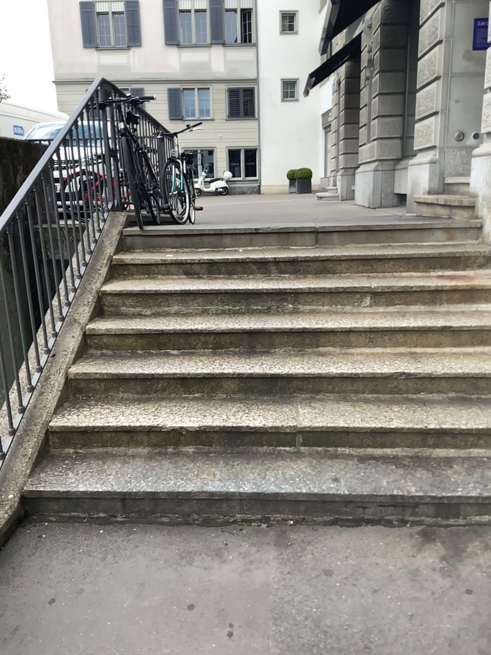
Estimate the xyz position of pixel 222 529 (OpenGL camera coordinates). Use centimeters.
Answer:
(-10, -97, -250)

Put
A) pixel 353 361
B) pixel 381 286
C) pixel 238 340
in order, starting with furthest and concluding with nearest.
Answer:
pixel 381 286, pixel 238 340, pixel 353 361

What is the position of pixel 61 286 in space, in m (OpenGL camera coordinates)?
(-1.18, 0.22, -3.48)

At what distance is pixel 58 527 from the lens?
252cm

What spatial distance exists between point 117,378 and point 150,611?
4.61 feet

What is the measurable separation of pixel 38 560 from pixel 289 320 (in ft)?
6.24

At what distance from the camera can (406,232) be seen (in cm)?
399

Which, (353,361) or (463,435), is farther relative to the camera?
(353,361)

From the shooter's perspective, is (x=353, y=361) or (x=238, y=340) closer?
(x=353, y=361)

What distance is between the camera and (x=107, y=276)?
4.00 metres

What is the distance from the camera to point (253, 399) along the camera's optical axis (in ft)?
9.82

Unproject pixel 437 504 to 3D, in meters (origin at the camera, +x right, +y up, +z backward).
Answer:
(0.88, -0.84, -2.47)

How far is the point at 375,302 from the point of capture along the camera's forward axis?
3.55m

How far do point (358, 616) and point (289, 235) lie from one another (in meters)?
2.74

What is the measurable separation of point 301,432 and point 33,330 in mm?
1591

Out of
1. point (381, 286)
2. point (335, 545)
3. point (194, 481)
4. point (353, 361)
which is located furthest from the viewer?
point (381, 286)

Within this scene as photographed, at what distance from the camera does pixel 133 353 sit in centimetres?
328

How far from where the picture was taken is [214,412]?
2.92 metres

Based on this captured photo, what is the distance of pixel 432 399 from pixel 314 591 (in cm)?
126

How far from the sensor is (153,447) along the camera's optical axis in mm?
2807

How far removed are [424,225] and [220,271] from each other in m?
1.56

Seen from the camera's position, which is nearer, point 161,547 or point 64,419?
point 161,547

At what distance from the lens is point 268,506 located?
8.36 ft
